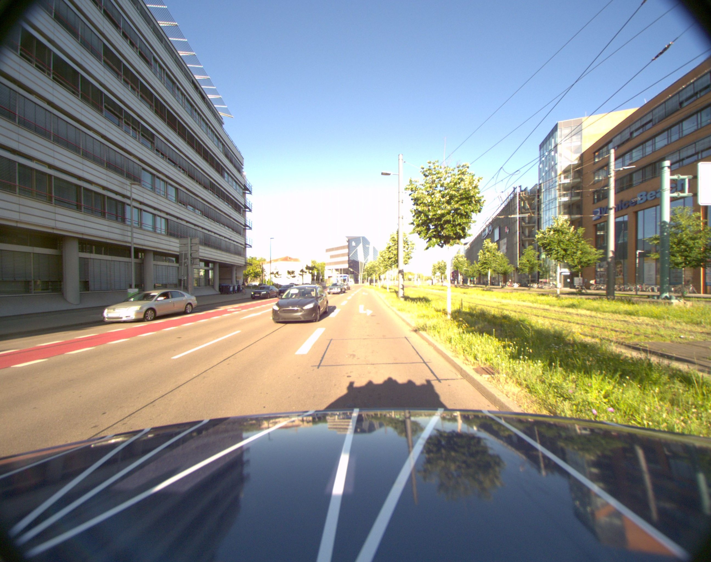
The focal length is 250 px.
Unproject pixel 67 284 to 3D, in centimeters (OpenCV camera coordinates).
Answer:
(-1656, 6, 1426)

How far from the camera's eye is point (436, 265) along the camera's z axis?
6278 centimetres

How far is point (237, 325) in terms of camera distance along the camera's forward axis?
10637 mm

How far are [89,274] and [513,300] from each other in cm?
2988

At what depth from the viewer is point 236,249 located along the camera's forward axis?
37.6m

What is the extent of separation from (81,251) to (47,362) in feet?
47.3

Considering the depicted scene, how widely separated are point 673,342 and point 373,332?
8600mm

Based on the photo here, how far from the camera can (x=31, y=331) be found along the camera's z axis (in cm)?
979

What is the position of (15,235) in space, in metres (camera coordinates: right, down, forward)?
(-17.12, -2.44, 12.52)

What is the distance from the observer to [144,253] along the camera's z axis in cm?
2018

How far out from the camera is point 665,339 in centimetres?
743

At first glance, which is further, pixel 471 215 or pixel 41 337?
pixel 41 337

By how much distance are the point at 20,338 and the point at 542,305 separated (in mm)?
25932

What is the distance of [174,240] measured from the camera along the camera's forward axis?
22769 millimetres

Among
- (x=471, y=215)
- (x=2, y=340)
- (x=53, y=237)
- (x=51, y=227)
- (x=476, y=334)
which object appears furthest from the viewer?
(x=53, y=237)

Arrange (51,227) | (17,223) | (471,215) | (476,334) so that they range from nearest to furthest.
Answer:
(476,334)
(471,215)
(17,223)
(51,227)

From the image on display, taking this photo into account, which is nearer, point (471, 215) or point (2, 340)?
point (471, 215)

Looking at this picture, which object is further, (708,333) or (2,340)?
(2,340)

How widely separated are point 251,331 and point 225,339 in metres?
1.22

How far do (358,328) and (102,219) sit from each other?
1862cm

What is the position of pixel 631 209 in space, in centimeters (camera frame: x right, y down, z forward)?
(3631, -983, 3299)

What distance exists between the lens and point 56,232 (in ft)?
43.1

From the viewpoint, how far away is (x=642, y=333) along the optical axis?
8268 millimetres
